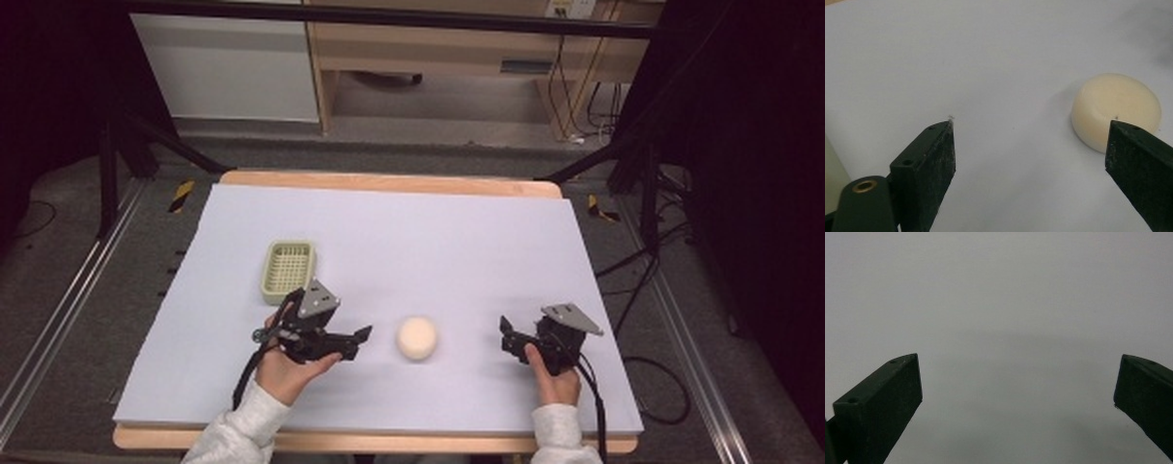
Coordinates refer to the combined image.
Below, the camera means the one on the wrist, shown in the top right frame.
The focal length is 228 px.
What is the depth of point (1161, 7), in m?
0.32
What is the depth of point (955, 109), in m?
0.21
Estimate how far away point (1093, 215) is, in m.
0.16
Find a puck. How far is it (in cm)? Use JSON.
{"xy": [1116, 109], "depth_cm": 17.0}
